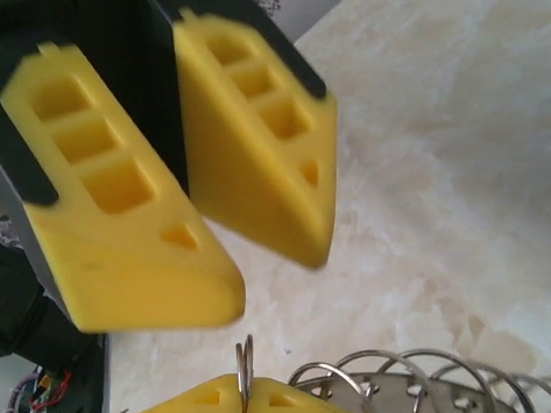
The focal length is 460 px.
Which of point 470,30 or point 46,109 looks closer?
point 46,109

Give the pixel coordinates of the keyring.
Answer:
[454,410]

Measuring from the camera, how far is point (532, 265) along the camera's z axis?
24.5 cm

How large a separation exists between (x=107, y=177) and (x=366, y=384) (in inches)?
8.60

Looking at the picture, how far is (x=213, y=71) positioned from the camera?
10.3cm

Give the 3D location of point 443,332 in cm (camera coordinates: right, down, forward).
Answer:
(9.1, 6.8, 25.1)

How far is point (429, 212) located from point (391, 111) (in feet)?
0.429

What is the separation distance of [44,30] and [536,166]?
0.277 m

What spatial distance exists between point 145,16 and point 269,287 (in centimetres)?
26.5

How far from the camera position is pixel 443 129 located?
353mm

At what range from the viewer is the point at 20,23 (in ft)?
0.341

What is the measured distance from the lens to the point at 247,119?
0.324 ft

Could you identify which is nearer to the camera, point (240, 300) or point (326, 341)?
point (240, 300)

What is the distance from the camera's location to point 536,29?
0.362 m

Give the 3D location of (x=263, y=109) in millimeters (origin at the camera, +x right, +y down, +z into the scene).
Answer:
(-3, -21, 102)

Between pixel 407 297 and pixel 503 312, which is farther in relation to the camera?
pixel 407 297

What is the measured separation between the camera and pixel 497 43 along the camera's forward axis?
378mm

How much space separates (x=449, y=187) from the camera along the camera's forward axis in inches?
12.37

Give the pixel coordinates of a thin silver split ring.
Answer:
(245,365)
